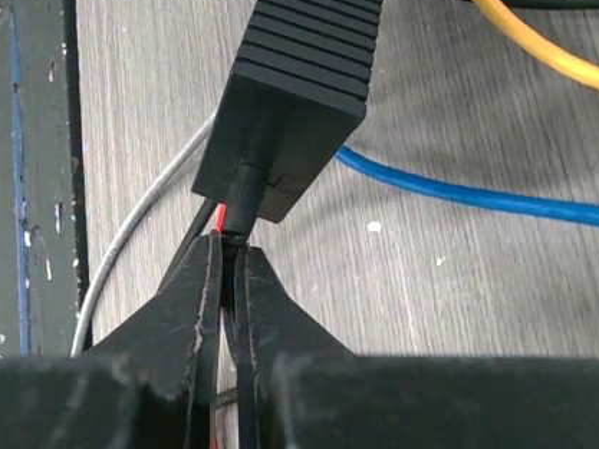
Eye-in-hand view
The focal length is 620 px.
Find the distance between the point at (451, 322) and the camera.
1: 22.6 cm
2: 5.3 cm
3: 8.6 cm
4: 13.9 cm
1: 22.6 cm
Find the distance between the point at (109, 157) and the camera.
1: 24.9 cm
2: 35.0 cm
2: 35.0 cm
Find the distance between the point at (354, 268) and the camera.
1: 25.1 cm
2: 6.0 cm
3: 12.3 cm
1: 25.1 cm
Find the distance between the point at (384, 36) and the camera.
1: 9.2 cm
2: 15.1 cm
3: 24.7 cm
3: 24.7 cm
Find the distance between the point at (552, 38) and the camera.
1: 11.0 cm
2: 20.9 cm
2: 20.9 cm
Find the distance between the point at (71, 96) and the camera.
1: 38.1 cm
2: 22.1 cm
1: 38.1 cm
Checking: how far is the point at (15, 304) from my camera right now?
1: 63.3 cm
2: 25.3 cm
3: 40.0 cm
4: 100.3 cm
3: 40.0 cm
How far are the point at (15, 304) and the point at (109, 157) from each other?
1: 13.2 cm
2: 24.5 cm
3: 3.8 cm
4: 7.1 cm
1: 13.2 cm
